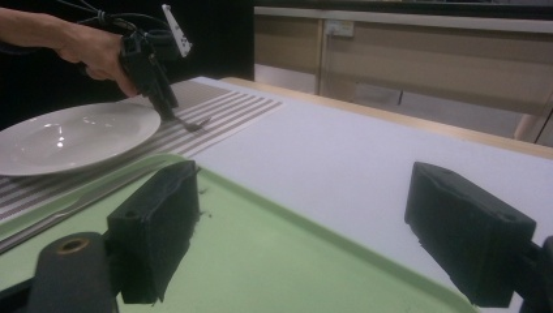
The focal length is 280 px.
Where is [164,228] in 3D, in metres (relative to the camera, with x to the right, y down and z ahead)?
(-0.028, 0.018, 0.071)

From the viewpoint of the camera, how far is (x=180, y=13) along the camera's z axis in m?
0.702

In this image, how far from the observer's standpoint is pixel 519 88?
49.60 inches

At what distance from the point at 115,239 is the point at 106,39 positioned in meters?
0.449

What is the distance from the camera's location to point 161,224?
69 millimetres

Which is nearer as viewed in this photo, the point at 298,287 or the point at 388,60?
the point at 298,287

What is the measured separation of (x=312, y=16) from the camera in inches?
59.24

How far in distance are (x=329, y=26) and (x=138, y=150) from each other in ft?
4.449

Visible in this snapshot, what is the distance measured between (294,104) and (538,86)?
1.317 meters

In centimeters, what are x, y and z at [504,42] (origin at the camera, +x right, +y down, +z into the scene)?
(97.1, -48.5, 119.9)

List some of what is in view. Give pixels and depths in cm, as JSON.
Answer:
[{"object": "plate", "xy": [72, 137], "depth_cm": 42.0}]

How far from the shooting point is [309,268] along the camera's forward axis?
0.233 metres

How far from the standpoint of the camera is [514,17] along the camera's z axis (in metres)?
1.131

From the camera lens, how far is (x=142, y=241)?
0.206ft

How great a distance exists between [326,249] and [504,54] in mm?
1453

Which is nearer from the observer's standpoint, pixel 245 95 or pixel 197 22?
pixel 245 95

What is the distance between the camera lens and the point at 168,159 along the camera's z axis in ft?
1.218

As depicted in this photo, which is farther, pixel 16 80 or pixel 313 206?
pixel 16 80
